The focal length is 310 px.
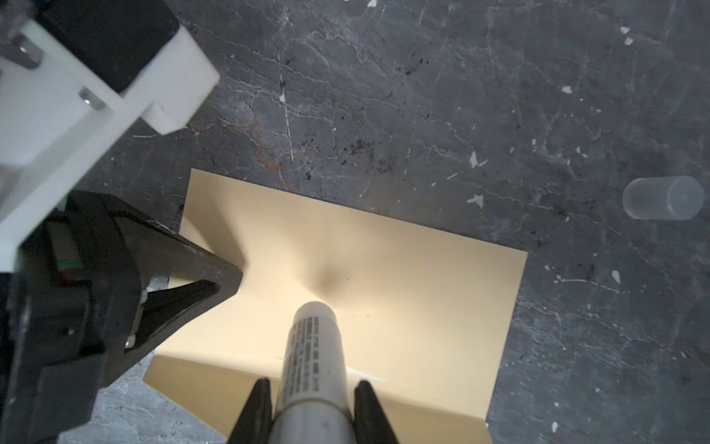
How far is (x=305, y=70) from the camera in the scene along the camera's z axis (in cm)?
18.5

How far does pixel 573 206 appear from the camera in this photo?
0.740 feet

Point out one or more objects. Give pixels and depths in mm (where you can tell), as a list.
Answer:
- plain yellow-tan manila paper envelope (418, 286): 206 mm
- white cylindrical glue stick (313, 348)

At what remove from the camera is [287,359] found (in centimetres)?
9.6

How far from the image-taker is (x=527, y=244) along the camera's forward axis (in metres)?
0.220

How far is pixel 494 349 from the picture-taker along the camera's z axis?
0.219m

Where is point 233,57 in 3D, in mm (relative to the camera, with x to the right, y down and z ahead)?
(-74, -93, 176)

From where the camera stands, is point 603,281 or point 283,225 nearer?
point 283,225

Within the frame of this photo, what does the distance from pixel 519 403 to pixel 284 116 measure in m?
0.237

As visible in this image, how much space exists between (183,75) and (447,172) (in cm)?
16.0

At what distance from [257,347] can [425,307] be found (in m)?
0.110

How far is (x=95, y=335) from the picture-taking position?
0.272 feet

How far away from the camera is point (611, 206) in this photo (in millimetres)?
231

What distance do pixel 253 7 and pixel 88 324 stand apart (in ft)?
0.584

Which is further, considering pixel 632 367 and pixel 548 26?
pixel 632 367

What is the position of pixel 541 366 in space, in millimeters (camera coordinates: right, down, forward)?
(124, 92, 227)

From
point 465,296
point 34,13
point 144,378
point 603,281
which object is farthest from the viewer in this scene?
point 603,281

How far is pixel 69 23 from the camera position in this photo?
0.073m
